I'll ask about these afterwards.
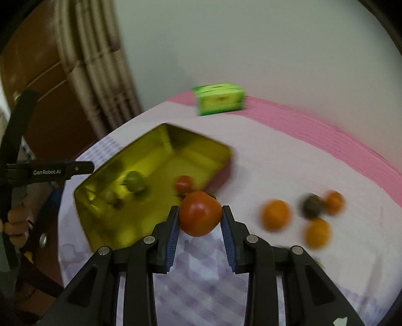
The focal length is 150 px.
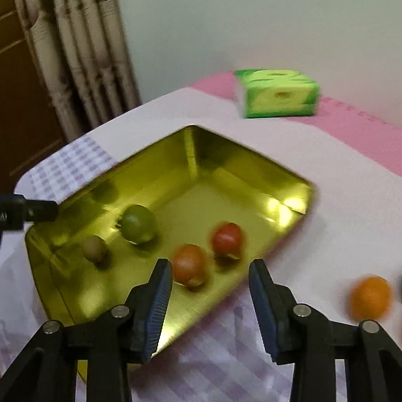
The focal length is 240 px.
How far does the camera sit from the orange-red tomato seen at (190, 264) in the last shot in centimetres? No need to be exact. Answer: about 17cm
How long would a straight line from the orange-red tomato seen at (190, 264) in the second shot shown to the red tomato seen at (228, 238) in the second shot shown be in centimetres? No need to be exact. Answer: about 4cm
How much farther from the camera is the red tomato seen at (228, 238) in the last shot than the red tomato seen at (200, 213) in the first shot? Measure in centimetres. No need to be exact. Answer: 9cm
